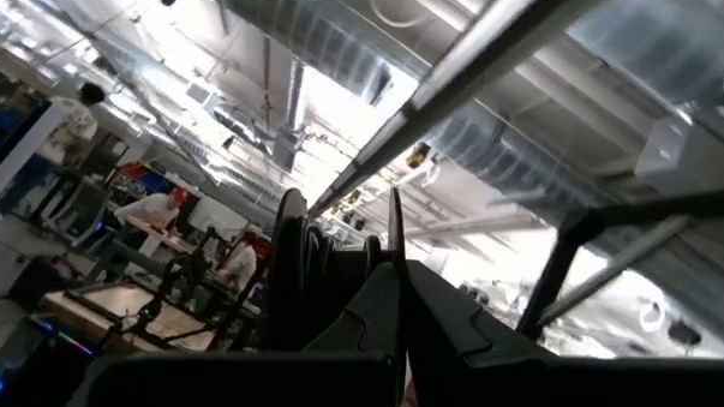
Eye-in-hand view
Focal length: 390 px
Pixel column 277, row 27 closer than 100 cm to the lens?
No
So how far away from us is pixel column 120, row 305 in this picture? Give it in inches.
Approx. 86.0 in
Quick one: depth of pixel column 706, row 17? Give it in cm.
Approx. 117.0 cm
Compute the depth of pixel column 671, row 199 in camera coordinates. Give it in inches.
Approx. 22.3 in
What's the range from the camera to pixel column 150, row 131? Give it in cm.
Approx. 504.3 cm
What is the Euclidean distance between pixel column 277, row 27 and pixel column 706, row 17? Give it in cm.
Approx. 213.8 cm
